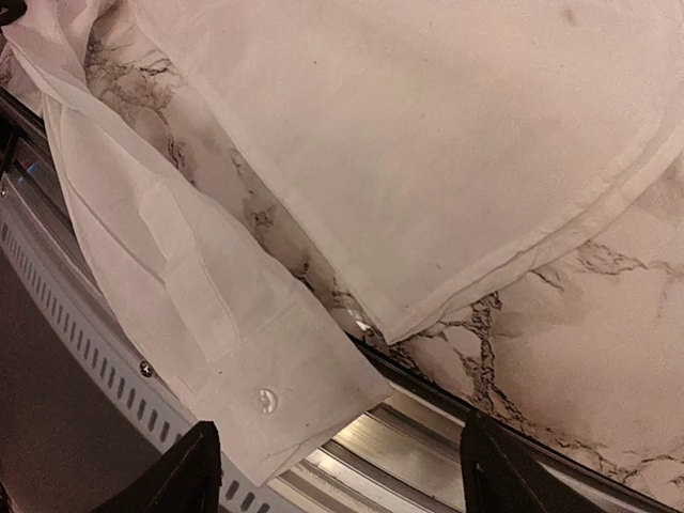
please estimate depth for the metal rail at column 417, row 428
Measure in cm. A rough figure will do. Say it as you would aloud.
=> Fourteen centimetres
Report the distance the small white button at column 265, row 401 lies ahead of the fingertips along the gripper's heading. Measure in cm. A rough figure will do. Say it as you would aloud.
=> Five centimetres
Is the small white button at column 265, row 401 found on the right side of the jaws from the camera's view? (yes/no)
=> No
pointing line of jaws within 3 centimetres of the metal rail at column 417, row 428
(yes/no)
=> No
